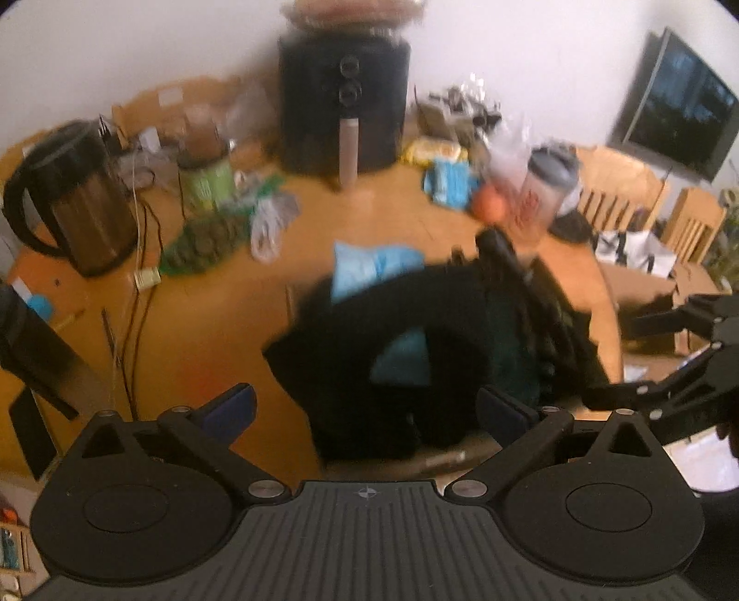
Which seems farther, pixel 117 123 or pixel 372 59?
pixel 117 123

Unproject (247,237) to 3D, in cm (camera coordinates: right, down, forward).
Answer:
(-18.3, -10.5, 49.7)

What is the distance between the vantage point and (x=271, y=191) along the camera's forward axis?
0.55 m

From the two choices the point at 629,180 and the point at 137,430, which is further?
the point at 629,180

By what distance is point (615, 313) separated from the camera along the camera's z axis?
49.2 cm

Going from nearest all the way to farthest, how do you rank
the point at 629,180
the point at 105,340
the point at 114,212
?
the point at 105,340
the point at 114,212
the point at 629,180

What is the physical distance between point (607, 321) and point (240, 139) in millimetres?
803

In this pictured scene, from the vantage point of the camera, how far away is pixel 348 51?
419mm

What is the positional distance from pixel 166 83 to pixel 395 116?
64.1 cm

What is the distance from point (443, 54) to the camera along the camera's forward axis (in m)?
0.73

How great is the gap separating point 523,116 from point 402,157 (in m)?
0.28

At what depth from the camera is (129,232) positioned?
480 millimetres

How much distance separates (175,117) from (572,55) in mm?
1156

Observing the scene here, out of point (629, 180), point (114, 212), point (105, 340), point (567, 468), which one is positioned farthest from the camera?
point (629, 180)

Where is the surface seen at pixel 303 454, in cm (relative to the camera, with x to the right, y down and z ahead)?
(-6.8, 15.8, 33.9)

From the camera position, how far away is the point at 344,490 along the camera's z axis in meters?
0.06

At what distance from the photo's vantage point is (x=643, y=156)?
0.99 m

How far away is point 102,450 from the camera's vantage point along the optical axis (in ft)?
0.21

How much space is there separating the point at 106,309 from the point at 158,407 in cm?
20.2

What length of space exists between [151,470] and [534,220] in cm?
58.1

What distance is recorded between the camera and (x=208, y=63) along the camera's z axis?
64.8 cm

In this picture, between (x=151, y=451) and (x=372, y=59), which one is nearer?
(x=151, y=451)

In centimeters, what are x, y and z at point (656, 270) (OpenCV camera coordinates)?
(73.1, -9.1, 63.5)
